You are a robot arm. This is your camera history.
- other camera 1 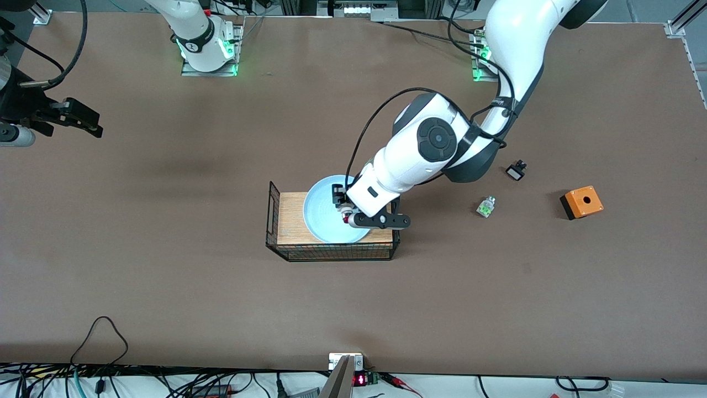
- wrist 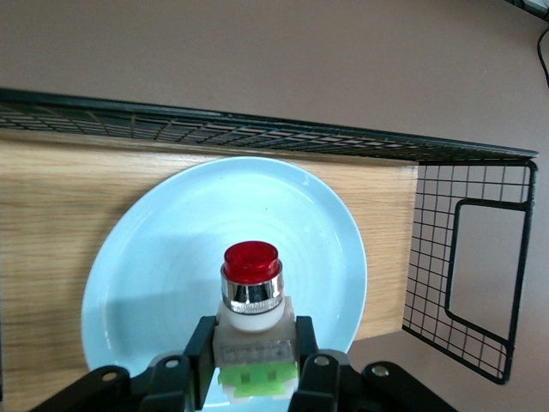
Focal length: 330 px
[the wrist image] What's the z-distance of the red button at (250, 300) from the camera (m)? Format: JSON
{"answer_m": 0.133}
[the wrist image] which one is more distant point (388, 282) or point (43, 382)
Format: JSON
{"answer": "point (388, 282)"}
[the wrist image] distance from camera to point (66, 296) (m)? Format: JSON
{"answer_m": 0.192}
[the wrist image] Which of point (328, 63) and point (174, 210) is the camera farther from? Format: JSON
{"answer": "point (328, 63)"}
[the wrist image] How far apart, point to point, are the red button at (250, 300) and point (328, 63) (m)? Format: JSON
{"answer_m": 0.366}
